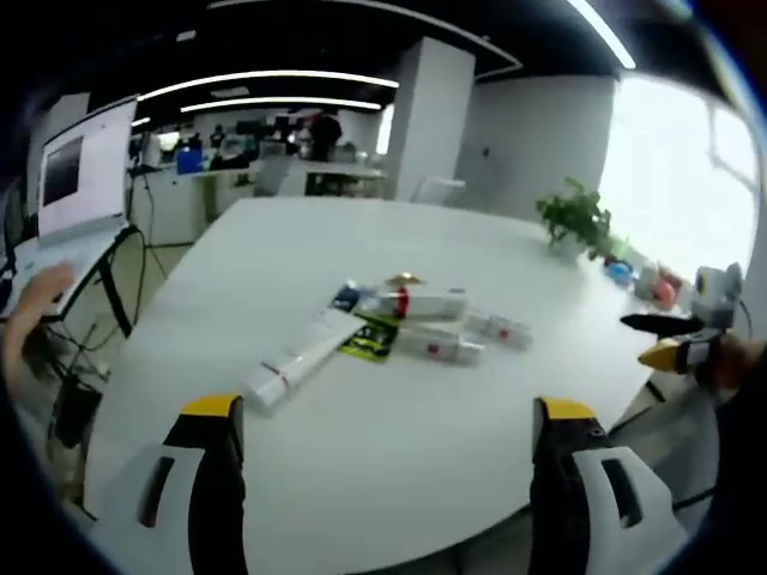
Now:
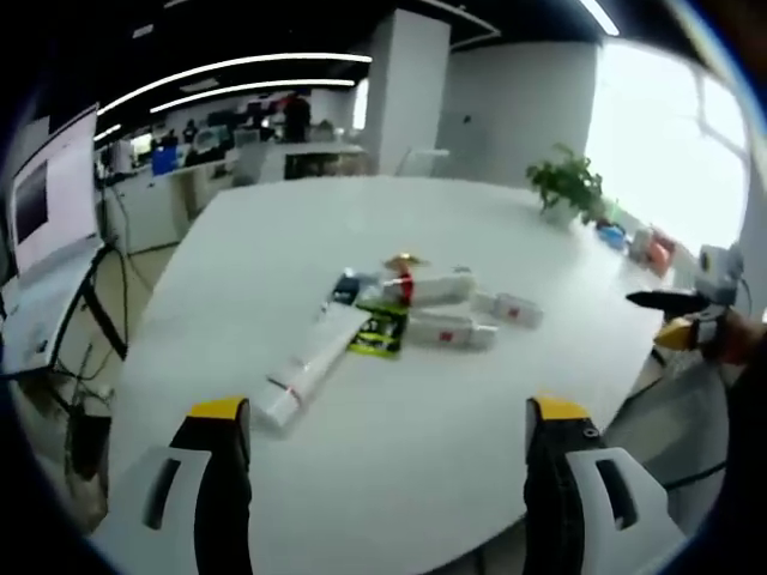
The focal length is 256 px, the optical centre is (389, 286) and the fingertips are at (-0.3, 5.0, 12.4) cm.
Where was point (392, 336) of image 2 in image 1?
[383, 343]
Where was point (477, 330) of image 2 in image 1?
[463, 346]
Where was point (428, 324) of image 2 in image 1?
[417, 336]
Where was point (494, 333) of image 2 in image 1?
[480, 351]
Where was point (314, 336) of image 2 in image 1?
[309, 334]
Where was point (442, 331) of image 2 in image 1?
[430, 343]
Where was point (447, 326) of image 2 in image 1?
[435, 339]
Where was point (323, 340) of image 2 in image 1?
[317, 339]
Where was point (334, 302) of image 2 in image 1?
[334, 308]
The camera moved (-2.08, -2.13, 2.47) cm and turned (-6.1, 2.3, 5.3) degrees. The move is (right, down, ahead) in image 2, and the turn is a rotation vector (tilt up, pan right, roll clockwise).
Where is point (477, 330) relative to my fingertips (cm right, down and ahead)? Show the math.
Match in image 1: (463, 346)
Lens distortion: small
With the camera's turn undone = (463, 346) rotated by (6.1, -2.3, -5.3) degrees = (455, 311)
Shift in x = 455 − 477 = -22 px
Pixels from centre = 455 − 389 = 66 px
Depth = (focal length × move right − pixels from centre × move ahead) ÷ shift = (256 × (-2.08) − 66 × 2.47) ÷ (-22) = (-532.48 − 163.02) ÷ (-22) = -695.5 ÷ (-22) = 31.6 cm
Right of the camera ≈ 11.4 cm
Down from the camera ≈ 5.6 cm
Offset = (right, down, depth) − fingertips = (11.4, 5.6, 31.6) − (-0.3, 5.0, 12.4) = (11.7, 0.6, 19.2) cm
Between the fingers? no
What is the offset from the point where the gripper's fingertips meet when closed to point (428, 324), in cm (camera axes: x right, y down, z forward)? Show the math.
Match in image 1: (417, 336)
Lens distortion: small
With the camera's turn undone = (417, 336) rotated by (6.1, -2.3, -5.3) degrees = (409, 306)
Shift in x = 409 − 428 = -19 px
Pixels from centre = 409 − 389 = 20 px
Depth = (focal length × move right − pixels from centre × move ahead) ÷ shift = (256 × (-2.08) − 20 × 2.47) ÷ (-19) = (-532.48 − 49.4) ÷ (-19) = -581.88 ÷ (-19) = 30.6 cm
Right of the camera = (x − centre x) × depth ÷ focal length = (428 − 389) × 30.6 ÷ 256 = 4.7 cm
Down from the camera = (y − centre y) × depth ÷ focal length = (324 − 286) × 30.6 ÷ 256 = 4.5 cm
Offset = (right, down, depth) − fingertips = (4.7, 4.5, 30.6) − (-0.3, 5.0, 12.4) = (5.0, -0.5, 18.2) cm
Between the fingers? no
